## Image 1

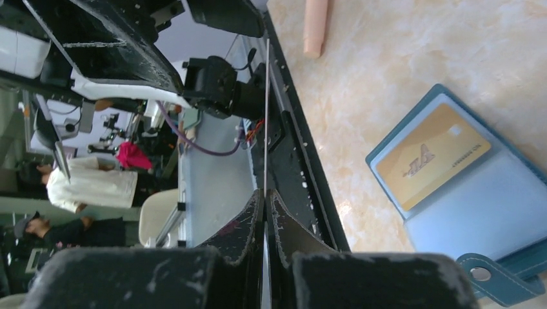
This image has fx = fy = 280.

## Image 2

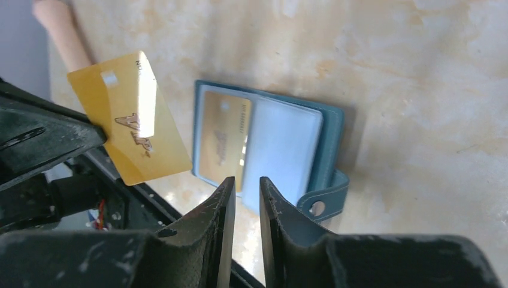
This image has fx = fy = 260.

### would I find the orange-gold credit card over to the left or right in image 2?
left

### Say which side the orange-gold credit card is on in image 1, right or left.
right

